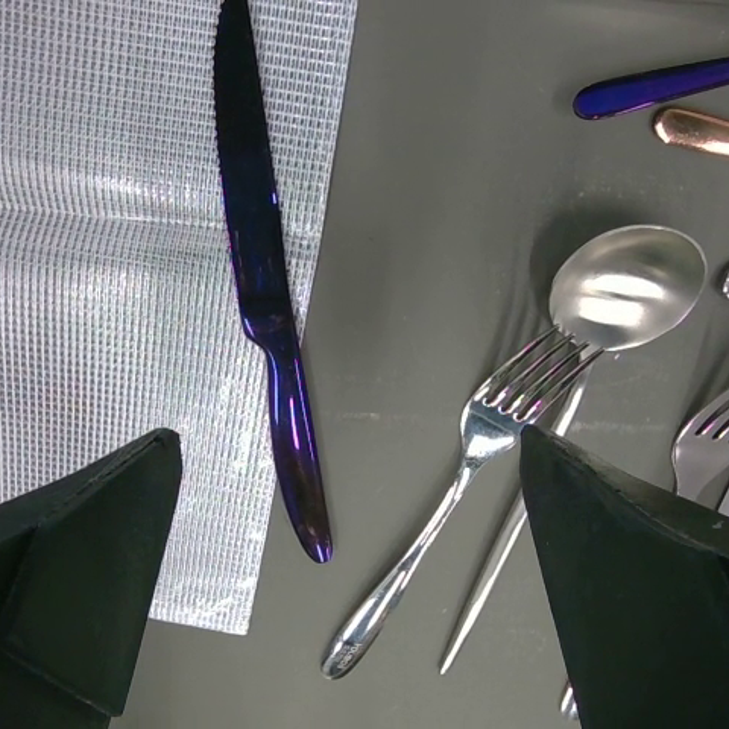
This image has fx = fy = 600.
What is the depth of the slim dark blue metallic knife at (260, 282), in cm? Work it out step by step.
Physical size ≈ 1.8 cm
Endpoints: (237, 286), (287, 279)
Size in the image = √((287 - 237)² + (286 - 279)²) = 50 px
Distance from the camera = focal length · physical size / size in the image = 600 · 1.8 / 50 = 21.6 cm
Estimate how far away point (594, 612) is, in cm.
10.3
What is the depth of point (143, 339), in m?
0.222
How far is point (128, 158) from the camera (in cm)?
20.0
